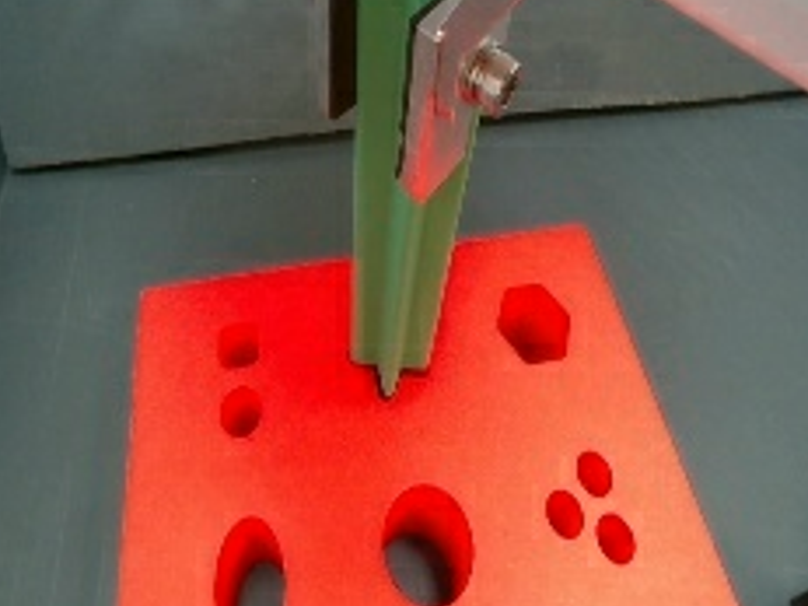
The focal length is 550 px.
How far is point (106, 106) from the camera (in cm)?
36.3
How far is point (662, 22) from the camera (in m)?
0.396
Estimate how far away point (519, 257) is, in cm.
28.2
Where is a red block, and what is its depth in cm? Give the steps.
Location: (536, 453)
Edges: (131, 453), (673, 453)
Span in the image = 673 − 131 = 542 px
Real span ≈ 23.1 cm
Depth = focal length × real span / span in the image = 550 × 23.1 / 542 = 23.4 cm
